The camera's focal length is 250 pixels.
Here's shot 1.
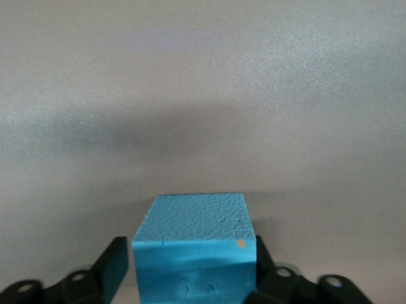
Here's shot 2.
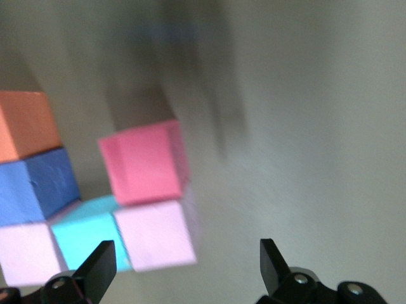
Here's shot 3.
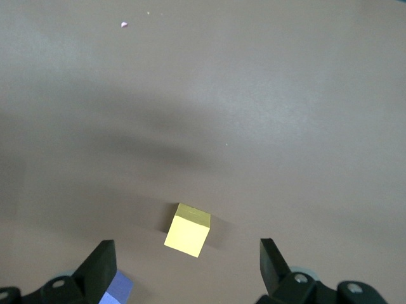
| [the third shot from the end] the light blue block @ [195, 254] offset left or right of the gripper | 0.6 cm right |
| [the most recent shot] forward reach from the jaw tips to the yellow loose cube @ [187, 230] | 24.0 cm |
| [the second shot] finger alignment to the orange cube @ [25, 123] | 15.4 cm left, 7.9 cm up |
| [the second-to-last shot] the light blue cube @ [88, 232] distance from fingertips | 11.3 cm |
